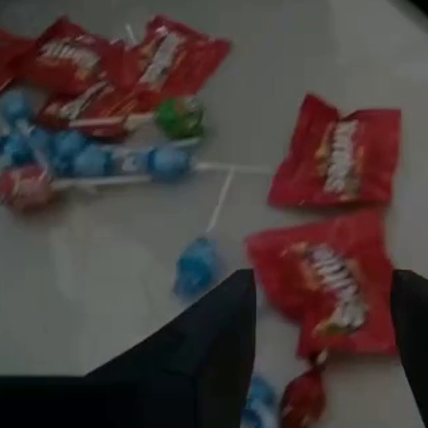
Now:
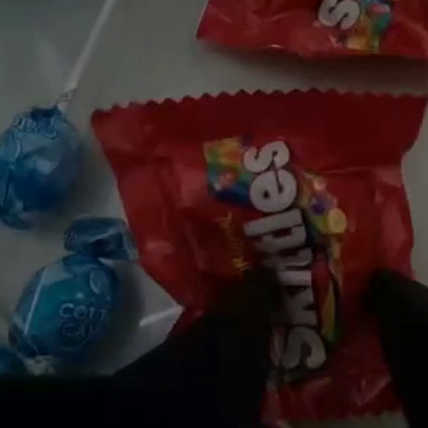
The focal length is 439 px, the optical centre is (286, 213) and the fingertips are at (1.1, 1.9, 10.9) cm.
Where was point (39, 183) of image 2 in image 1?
[205, 270]
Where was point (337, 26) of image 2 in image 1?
[334, 190]
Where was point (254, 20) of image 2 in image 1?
[296, 193]
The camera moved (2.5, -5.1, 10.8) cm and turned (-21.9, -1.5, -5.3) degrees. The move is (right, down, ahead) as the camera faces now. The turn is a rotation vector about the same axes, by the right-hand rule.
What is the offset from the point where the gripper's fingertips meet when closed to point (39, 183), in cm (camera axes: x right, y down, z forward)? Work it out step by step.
In image 1: (205, 270)
Lens distortion: small
Without the rotation = (205, 270) rotated by (21.9, 1.5, 5.3) degrees = (218, 92)
Shift in x = 218 - 39 = 179 px
Pixels from centre = 218 - 286 = -68 px
Depth = (focal length * move right - pixels from centre * move ahead) / shift = (439 * 2.5 - (-68) * 10.8) / 179 = (1097.5 - (-734.4)) / 179 = 1831.9 / 179 = 10.2 cm
Right of the camera = (x - centre x) * depth / focal length = (39 - 286) * 10.2 / 439 = -5.7 cm
Down from the camera = (y - centre y) * depth / focal length = (183 - 213) * 10.2 / 439 = -0.7 cm
Offset = (right, down, depth) - fingertips = (-5.7, -0.7, 10.2) - (1.1, 1.9, 10.9) = (-6.8, -2.6, -0.7) cm
Between the fingers? no
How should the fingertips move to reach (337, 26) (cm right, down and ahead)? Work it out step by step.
In image 1: (334, 190)
Lens distortion: small, but the parallax is too slight for a reliable depth
Depth by eye ≈ 11.4 cm
Right of the camera = (x - centre x) * depth / focal length = (337 - 286) * 11.4 / 439 = 1.3 cm
Down from the camera = (y - centre y) * depth / focal length = (26 - 213) * 11.4 / 439 = -4.9 cm
Offset = (right, down, depth) - fingertips = (1.3, -4.9, 11.4) - (1.1, 1.9, 10.9) = (0.2, -6.8, 0.5) cm
Between the fingers? no
